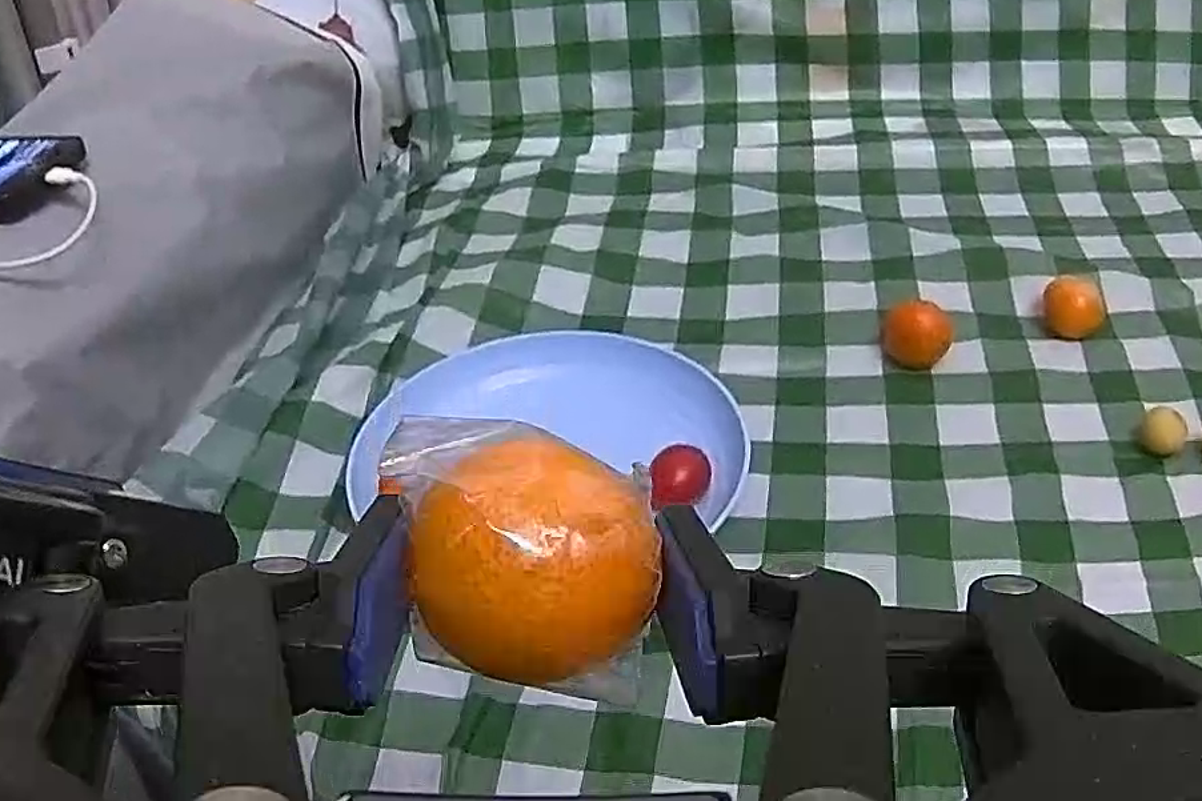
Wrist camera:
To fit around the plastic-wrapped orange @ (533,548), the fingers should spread 3cm.
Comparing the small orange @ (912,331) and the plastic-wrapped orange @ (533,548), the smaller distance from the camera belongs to the plastic-wrapped orange.
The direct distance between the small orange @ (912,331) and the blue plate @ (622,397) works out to 16cm.
